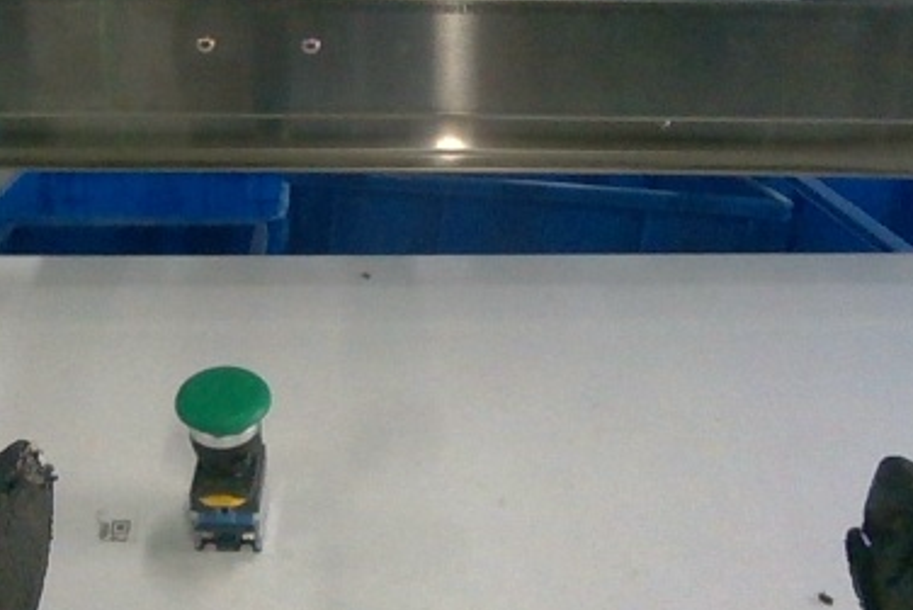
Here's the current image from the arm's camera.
<question>How wide do my fingers need to spread to hold the green button?</question>
<answer>roughly 0.037 meters</answer>
<question>depth from camera for the green button</question>
<answer>roughly 0.381 meters</answer>
